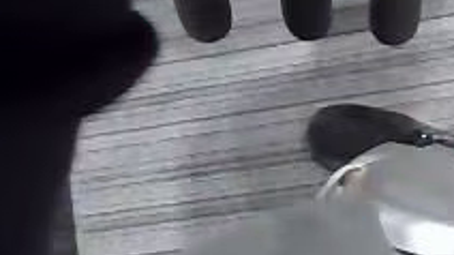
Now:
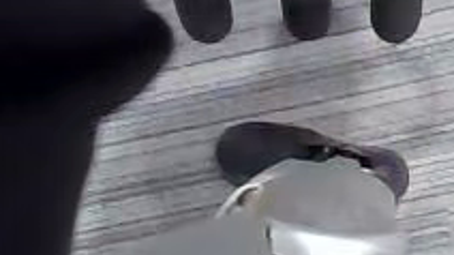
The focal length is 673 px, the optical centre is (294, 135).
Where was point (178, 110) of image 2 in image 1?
[269, 88]
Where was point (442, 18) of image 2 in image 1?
out of view
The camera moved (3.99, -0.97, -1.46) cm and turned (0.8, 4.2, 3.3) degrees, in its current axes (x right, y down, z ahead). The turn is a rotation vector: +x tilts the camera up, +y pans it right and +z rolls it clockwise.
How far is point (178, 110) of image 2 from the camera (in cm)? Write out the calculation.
In image 1: (269, 88)
Lens distortion: small
With the camera's turn undone = (269, 88) rotated by (-0.8, -4.2, -3.3) degrees = (217, 100)
Parallax in x = 217 - 178 = 39 px
Pixels from centre = 217 - 294 = -77 px
Depth = (focal length × move right - pixels from centre × move ahead) / parallax = (673 × 3.99 - (-77) × (-1.46)) / 39 = (2685.27 - 112.42) / 39 = 2572.85 / 39 = 66.0 cm
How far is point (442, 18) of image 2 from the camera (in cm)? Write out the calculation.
In image 1: out of view, so can't triangulate
Estimated depth ≈ 61.7 cm
